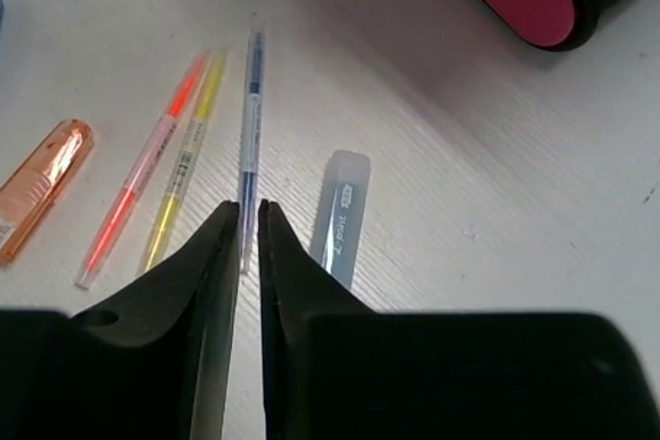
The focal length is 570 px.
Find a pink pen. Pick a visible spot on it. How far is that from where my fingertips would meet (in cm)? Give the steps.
Where the fingertips would meet: at (249, 215), depth: about 14.9 cm
Pink pen: at (135, 180), depth: about 30.4 cm
Forward = object depth - fingertip depth = 30.4 - 14.9 = 15.5 cm
Right of the fingertips: about -6.7 cm
Down from the fingertips: about -0.1 cm
Straight-line distance = sqrt(forward^2 + right^2 + down^2) = sqrt(15.5^2 + (-6.7)^2 + (-0.1)^2) = 16.9 cm
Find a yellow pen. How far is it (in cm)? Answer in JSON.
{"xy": [183, 169], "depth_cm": 30.9}
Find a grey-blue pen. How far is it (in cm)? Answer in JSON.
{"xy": [254, 50], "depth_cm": 34.6}
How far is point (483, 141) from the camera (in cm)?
33.8
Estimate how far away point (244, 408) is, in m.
0.272
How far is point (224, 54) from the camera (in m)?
0.344
